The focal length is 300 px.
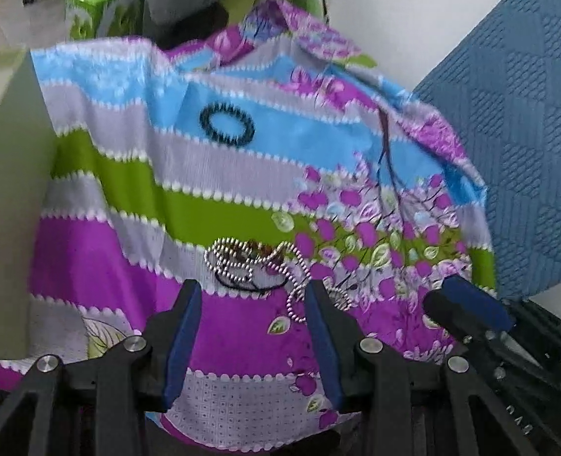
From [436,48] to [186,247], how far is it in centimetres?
52.3

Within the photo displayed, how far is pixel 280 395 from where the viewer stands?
19.9 cm

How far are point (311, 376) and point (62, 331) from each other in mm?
184

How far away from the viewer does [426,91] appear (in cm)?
38.0

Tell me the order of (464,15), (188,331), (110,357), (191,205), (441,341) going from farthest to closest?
(464,15) → (441,341) → (191,205) → (188,331) → (110,357)

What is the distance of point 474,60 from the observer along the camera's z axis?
0.30 meters

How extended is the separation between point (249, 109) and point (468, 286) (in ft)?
0.85

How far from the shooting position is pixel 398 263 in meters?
0.30

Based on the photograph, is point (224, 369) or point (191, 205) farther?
point (191, 205)

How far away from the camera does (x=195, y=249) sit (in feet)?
0.71

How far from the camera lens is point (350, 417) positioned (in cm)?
21.8

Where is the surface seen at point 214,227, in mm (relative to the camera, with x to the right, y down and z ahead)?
(-51, 0, 232)

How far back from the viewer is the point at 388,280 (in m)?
0.28

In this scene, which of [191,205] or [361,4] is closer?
[191,205]

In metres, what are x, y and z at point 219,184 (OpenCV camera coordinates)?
(-0.051, -0.037, 0.250)

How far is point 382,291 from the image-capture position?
271 millimetres

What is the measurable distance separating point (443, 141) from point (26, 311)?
1.551 ft

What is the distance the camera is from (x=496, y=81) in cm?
28.8

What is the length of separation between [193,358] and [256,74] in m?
0.44

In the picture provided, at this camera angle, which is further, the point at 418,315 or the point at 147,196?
the point at 418,315

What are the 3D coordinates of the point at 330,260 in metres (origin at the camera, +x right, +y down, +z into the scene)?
(0.045, 0.029, 0.267)

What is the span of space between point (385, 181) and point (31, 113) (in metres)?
0.36

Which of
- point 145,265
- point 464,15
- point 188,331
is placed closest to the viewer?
point 188,331
